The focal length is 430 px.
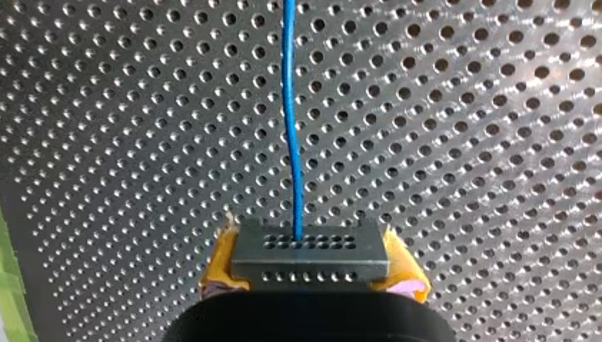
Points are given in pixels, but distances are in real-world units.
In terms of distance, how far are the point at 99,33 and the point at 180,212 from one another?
0.152 metres

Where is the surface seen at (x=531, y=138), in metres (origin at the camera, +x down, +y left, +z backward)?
(-0.022, -0.152, -0.286)

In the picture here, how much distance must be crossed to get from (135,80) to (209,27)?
0.245 ft

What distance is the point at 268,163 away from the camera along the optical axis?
0.334 metres

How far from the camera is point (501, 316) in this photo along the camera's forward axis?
0.355 meters

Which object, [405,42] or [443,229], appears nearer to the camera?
[405,42]

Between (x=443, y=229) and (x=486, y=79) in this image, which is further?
(x=443, y=229)

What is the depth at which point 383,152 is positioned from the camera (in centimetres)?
31.1

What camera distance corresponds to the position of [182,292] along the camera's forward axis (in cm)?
41.8

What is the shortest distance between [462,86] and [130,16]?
9.05 inches

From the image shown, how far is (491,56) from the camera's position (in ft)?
0.882

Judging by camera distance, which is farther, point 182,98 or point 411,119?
point 182,98

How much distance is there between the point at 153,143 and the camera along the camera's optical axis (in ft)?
1.140

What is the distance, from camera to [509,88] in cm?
27.5

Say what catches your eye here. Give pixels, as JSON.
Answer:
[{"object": "blue cable", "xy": [289, 106]}, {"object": "small grey connector", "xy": [311, 252]}]

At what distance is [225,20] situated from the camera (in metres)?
0.293

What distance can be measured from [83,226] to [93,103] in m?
0.129

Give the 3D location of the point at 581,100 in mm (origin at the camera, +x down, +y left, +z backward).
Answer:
(-43, -174, -269)
